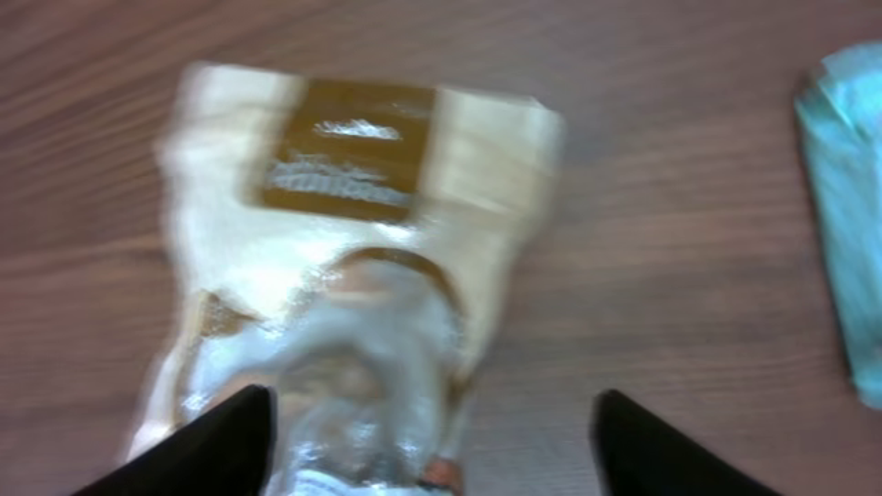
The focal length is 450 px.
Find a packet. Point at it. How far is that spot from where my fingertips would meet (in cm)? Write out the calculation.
Where the fingertips would meet: at (436, 410), depth ~ 9.5 cm
Packet: at (360, 188), depth ~ 19.1 cm
Ahead = object depth - fingertip depth = 19.1 - 9.5 = 9.6 cm
Right of the fingertips ~ -3.2 cm
Down from the fingertips ~ -6.0 cm
Straight-line distance = sqrt(ahead**2 + right**2 + down**2) = sqrt(9.6**2 + (-3.2)**2 + (-6.0)**2) = 11.8 cm
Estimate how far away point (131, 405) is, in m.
0.21
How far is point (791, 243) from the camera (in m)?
0.18
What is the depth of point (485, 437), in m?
0.19
